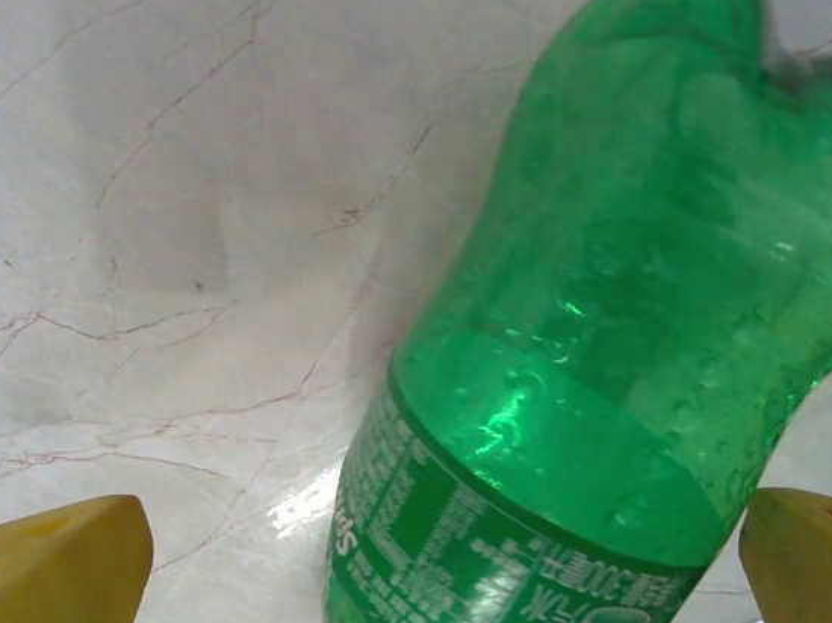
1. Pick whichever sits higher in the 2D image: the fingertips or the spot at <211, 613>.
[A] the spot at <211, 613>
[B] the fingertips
[B]
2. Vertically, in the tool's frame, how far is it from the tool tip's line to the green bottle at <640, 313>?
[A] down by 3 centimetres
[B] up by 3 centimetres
[B]
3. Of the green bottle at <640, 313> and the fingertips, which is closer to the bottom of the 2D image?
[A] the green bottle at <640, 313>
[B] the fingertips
[B]
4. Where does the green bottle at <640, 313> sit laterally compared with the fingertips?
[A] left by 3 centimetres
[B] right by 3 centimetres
[B]
